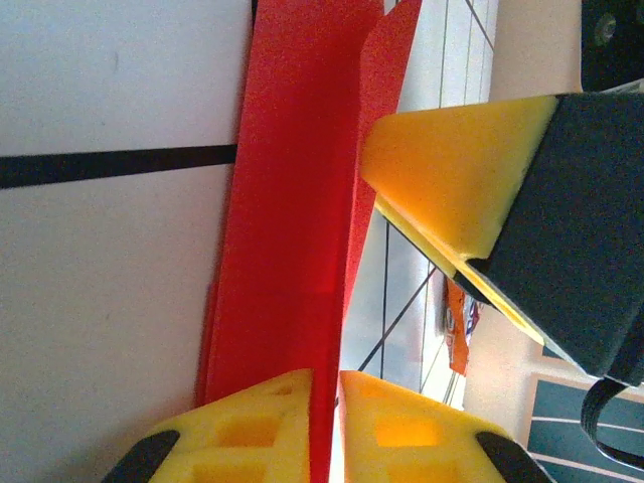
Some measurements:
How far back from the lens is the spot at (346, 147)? 11.1 cm
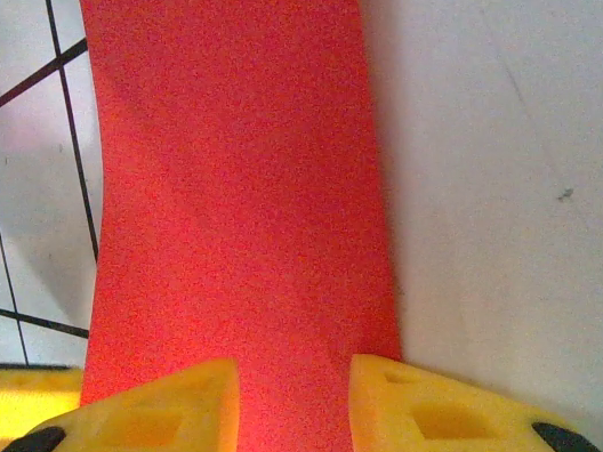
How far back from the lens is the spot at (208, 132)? 10.6 cm
